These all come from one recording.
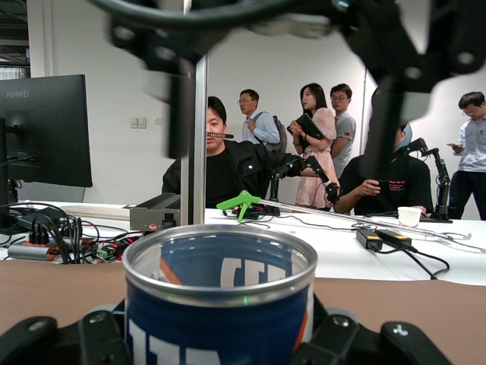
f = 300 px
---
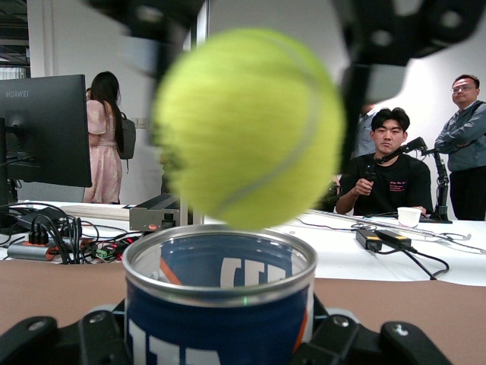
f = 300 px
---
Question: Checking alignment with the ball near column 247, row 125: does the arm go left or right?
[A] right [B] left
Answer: [A]

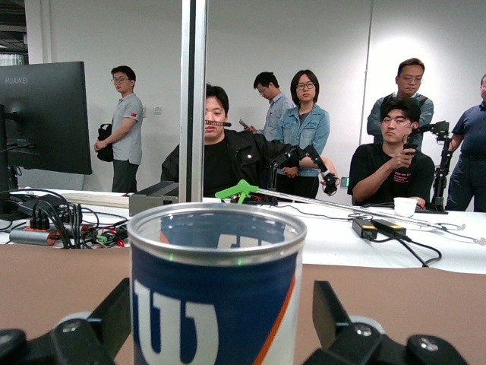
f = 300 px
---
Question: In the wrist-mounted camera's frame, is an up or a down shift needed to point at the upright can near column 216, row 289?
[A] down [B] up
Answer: [B]

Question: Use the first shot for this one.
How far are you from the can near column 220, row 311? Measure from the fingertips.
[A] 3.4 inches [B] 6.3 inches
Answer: [A]

